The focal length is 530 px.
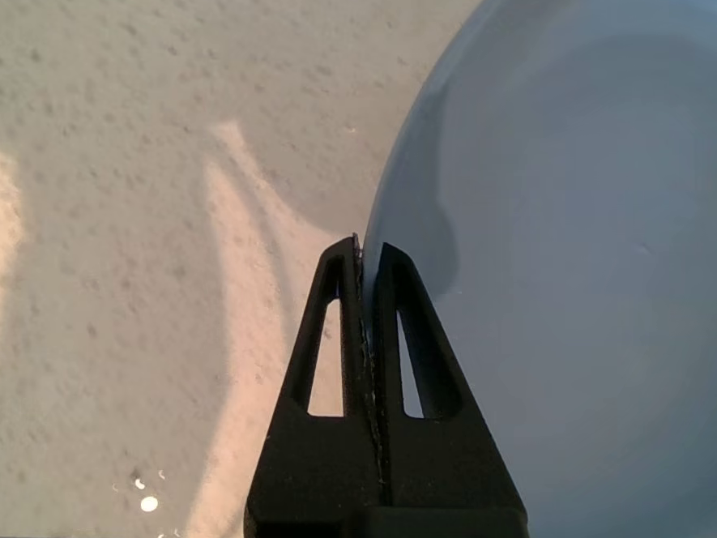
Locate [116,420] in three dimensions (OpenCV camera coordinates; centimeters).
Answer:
(-11.2, 7.0, 23.1)

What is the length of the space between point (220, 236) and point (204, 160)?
0.114 feet

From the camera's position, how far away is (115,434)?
9.16 inches

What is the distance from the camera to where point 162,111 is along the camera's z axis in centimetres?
20.9

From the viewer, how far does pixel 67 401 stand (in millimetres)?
216

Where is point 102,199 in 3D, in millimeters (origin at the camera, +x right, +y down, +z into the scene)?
(-104, -28, 203)

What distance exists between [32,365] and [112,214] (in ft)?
0.235

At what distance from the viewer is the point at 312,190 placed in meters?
0.259

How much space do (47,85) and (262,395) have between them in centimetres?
17.3

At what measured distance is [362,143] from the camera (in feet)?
0.879

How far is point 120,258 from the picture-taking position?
0.214m

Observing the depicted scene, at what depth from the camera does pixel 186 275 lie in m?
0.232

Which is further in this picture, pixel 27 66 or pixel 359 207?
pixel 359 207

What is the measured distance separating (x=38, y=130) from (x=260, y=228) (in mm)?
101

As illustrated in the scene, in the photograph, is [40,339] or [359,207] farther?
[359,207]

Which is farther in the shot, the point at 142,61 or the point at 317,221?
the point at 317,221

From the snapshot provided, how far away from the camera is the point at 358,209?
0.277 m
